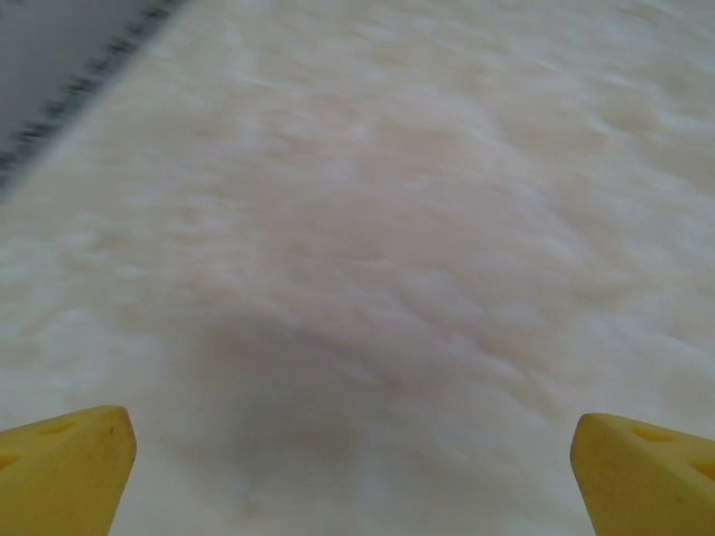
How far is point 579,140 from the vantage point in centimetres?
29.0

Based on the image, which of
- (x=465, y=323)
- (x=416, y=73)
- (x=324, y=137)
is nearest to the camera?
(x=465, y=323)

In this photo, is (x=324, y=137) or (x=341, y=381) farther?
(x=324, y=137)

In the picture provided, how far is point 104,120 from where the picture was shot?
29.0 centimetres

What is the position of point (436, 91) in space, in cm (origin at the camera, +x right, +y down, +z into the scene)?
(5.6, -12.5, 31.4)

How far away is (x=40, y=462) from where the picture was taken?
0.220ft

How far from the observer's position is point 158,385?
19.8 centimetres

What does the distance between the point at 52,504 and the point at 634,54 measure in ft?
1.416

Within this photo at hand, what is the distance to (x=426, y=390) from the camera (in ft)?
0.657

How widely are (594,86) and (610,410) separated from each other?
0.782ft

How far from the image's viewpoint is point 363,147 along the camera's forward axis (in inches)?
11.11

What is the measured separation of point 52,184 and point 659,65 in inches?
17.01

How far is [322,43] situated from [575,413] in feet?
1.007

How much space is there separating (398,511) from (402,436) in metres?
0.029

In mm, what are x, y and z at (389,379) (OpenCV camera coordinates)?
(15, 51, 203)

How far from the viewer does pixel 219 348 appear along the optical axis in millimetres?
209

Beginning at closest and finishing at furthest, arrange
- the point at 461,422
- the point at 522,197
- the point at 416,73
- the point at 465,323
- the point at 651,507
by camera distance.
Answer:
1. the point at 651,507
2. the point at 461,422
3. the point at 465,323
4. the point at 522,197
5. the point at 416,73

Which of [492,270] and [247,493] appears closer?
[247,493]

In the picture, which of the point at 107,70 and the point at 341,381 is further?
the point at 107,70

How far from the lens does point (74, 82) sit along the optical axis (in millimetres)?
320

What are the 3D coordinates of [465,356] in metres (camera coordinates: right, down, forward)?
(0.051, 0.042, 0.210)

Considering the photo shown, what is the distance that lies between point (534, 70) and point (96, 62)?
1.093 feet

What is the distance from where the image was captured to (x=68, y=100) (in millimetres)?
308
